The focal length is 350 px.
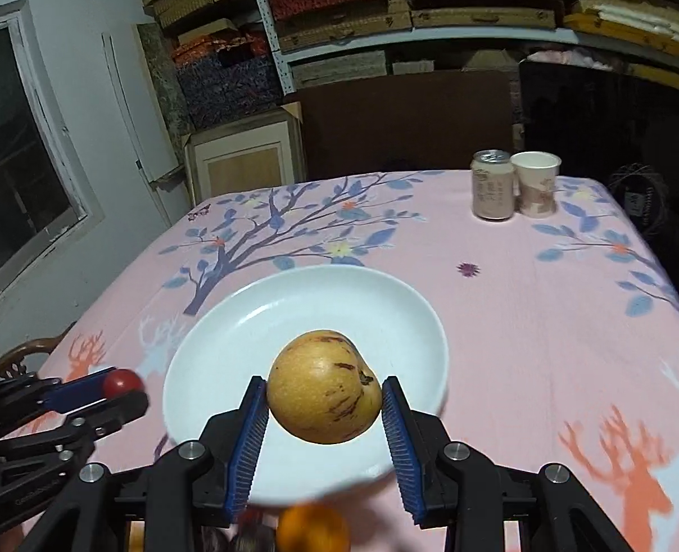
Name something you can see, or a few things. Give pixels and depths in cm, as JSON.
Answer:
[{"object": "pink deer-print desk", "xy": [577, 320], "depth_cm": 28.6}]

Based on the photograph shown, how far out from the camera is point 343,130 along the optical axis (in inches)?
51.42

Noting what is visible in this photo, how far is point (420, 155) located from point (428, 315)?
3.631ft

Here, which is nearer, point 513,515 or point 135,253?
point 513,515

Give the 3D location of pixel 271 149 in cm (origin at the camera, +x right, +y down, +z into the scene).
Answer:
(-28.6, -54.1, 139.0)

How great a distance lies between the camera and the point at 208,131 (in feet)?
4.817

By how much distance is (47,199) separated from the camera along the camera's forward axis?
1.050 metres

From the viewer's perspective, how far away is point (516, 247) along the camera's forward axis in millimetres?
405

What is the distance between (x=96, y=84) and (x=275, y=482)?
1673 mm

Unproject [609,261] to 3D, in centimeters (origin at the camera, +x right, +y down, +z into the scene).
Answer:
(33.6, -2.4, 33.4)

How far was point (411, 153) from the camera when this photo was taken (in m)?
1.270

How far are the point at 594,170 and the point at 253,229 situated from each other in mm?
1171

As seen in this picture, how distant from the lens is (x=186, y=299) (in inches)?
18.07

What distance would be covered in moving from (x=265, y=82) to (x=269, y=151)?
350 millimetres

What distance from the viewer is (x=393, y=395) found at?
0.104 m

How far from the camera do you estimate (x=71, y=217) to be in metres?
1.165

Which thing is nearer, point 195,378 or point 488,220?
point 195,378

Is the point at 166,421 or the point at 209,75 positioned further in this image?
the point at 209,75
